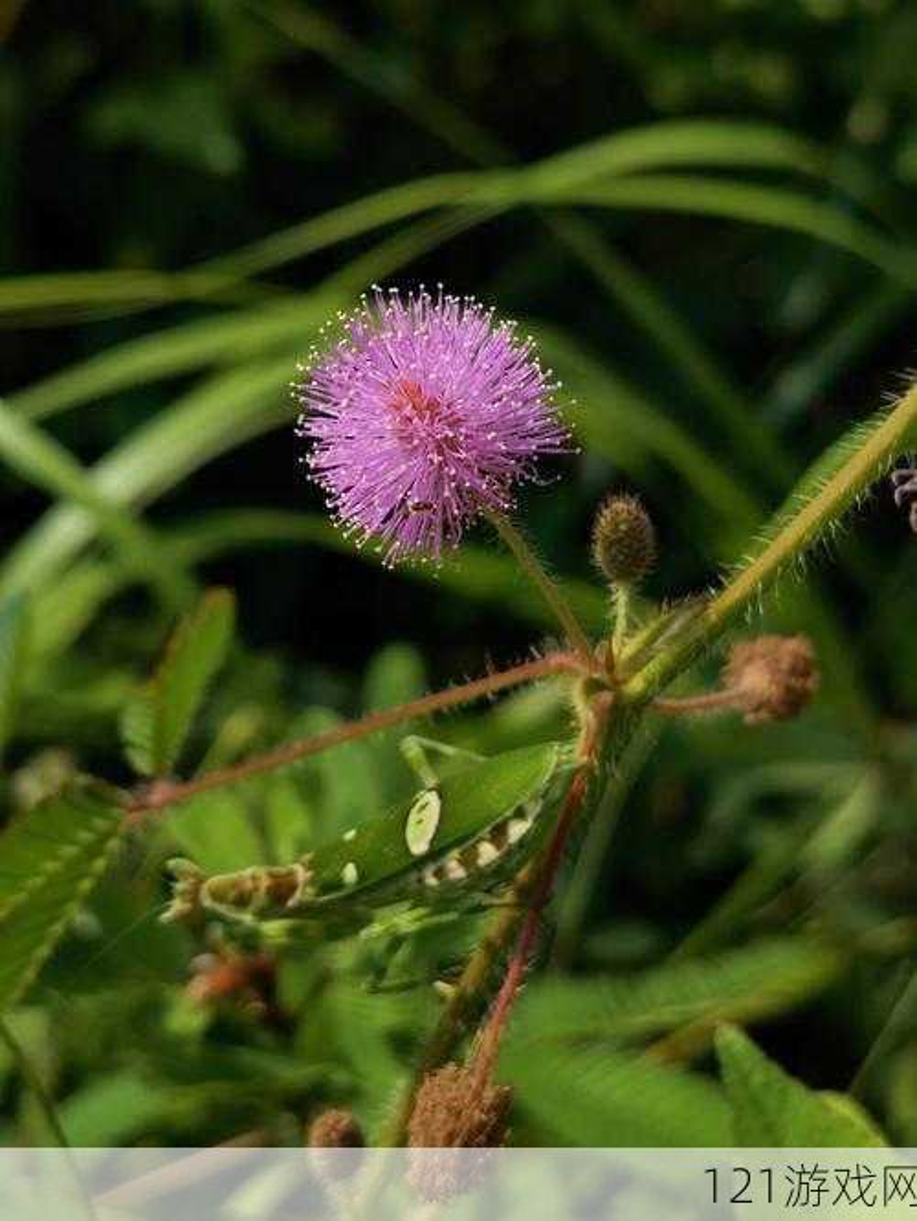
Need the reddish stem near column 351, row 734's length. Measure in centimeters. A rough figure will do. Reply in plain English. 3 centimeters or so.
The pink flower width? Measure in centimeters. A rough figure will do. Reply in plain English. 2 centimeters wide.
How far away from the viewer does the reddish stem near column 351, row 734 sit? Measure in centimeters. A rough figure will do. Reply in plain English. Roughly 21 centimeters.
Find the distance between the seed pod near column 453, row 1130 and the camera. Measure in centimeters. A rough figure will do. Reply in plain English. Somewhere near 18 centimeters.
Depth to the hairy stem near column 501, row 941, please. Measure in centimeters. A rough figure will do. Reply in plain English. About 20 centimeters from the camera.
